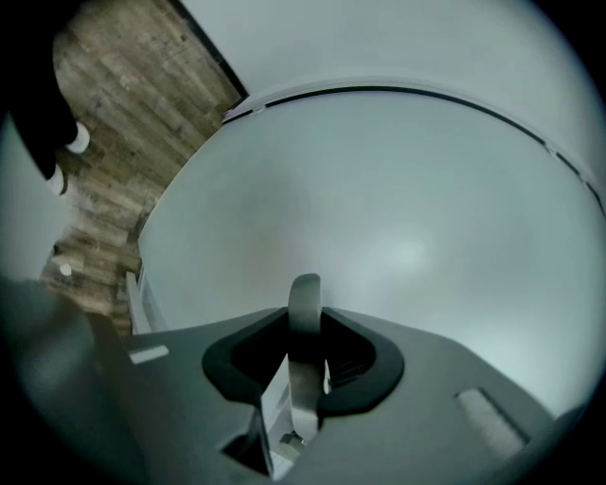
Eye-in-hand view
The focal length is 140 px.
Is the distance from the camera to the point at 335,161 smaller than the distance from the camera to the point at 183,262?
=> yes
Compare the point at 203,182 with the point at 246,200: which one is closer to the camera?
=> the point at 246,200
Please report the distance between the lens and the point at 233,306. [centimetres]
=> 23.2 cm
